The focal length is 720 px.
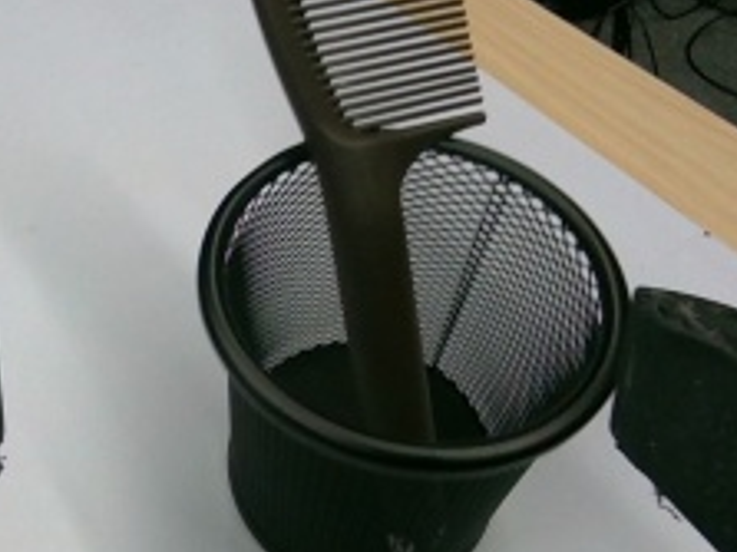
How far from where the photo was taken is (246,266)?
0.17 m

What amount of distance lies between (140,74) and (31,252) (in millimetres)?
119

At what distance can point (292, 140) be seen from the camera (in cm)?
32.3

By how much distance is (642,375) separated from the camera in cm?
9.8

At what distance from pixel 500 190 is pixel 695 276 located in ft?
0.49

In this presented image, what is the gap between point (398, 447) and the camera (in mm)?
131

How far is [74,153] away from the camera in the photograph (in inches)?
11.90

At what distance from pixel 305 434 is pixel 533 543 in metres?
0.12

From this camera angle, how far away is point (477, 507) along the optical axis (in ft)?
0.57

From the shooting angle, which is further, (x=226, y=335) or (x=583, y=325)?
(x=583, y=325)

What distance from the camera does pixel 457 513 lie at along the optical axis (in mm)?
168

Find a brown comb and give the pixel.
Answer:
(358, 74)

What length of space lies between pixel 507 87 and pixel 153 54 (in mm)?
176

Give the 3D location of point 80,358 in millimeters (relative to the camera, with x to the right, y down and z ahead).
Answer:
(-101, 29, 241)

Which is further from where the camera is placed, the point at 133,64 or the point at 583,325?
the point at 133,64

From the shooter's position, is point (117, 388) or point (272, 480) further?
point (117, 388)

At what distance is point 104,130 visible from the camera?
0.31 metres

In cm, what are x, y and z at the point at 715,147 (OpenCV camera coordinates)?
(16.6, -6.3, 38.1)
